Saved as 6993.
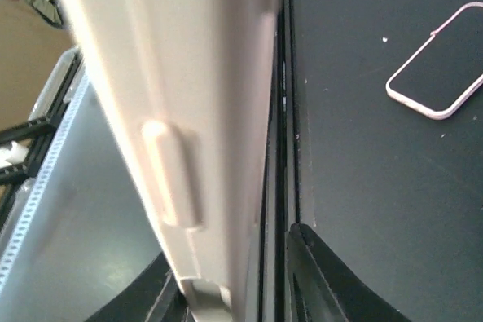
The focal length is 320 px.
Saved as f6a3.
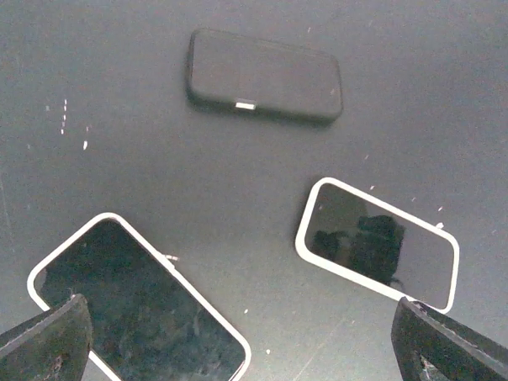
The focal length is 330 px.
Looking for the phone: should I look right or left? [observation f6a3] Left
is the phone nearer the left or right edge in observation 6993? Right
